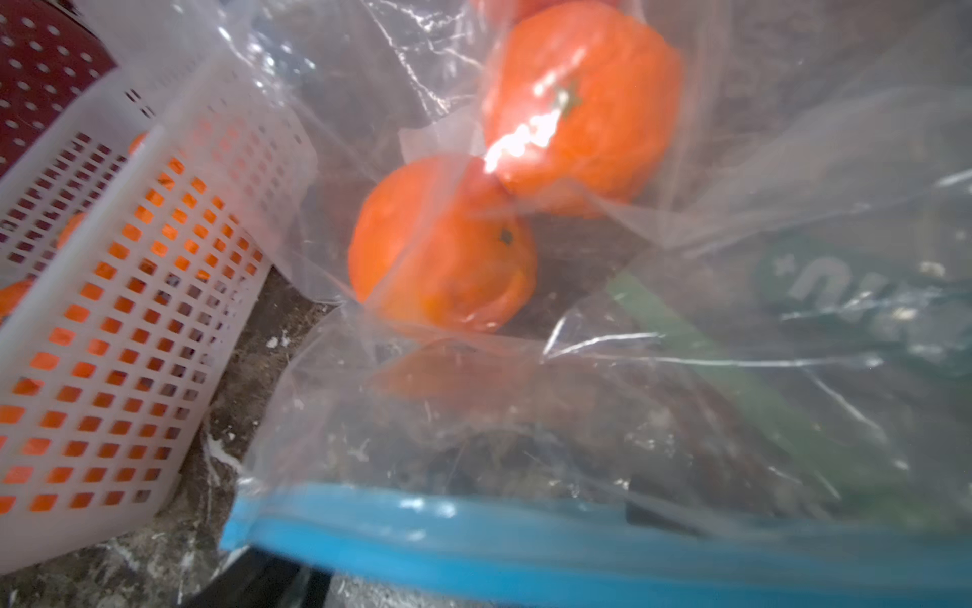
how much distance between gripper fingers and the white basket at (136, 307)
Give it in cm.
about 20.4 cm
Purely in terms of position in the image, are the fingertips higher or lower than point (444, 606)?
higher
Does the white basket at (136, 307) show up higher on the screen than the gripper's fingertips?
yes
